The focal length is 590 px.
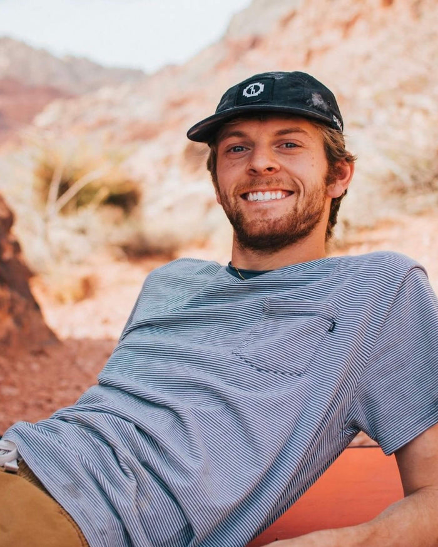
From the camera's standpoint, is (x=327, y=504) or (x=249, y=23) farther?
(x=249, y=23)

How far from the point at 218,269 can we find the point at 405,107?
8733 mm

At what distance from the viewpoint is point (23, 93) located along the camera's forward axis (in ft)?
111

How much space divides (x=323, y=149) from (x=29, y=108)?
32.3 metres

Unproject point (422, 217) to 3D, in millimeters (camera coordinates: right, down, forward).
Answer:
(2657, -729, 7668)

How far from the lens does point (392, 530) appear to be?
3.95 ft

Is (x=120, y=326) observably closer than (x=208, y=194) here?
Yes

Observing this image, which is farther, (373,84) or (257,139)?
(373,84)

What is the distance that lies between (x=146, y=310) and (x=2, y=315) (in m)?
3.74

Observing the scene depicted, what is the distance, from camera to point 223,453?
1295mm

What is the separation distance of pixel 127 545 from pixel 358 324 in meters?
0.69

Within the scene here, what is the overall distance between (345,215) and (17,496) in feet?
24.6

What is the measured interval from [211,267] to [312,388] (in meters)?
0.78

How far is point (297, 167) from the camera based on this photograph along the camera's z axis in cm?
175

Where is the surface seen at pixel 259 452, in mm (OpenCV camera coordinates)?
(88, 394, 1284)

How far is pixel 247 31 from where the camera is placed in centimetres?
2339

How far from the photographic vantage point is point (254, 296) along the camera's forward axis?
61.4 inches

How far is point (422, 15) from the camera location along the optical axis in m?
12.2

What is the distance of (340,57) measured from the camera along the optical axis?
1379 centimetres

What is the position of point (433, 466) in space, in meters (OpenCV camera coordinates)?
(0.47, 0.42, 1.27)

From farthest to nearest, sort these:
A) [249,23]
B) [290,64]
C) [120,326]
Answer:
1. [249,23]
2. [290,64]
3. [120,326]

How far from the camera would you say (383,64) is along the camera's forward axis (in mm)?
11836

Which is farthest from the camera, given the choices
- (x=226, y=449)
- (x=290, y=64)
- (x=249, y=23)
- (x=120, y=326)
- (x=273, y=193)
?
(x=249, y=23)
